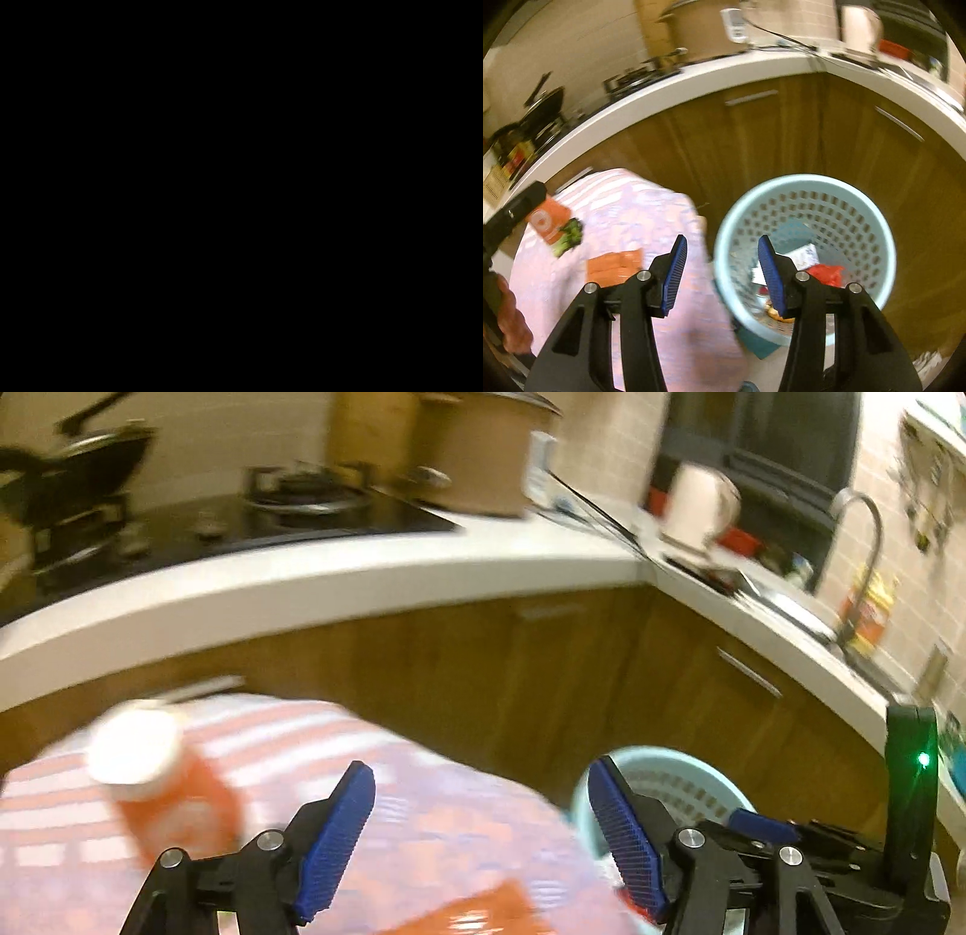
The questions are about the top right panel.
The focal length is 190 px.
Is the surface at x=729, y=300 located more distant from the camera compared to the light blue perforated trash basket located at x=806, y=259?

no

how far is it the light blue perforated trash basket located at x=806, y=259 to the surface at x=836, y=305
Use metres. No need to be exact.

0.35 m

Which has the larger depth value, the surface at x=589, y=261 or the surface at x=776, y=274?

the surface at x=589, y=261

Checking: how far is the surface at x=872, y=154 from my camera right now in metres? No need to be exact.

0.37 m

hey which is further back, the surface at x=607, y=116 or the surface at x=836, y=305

the surface at x=607, y=116

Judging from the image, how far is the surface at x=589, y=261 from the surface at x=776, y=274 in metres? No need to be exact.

0.25 m

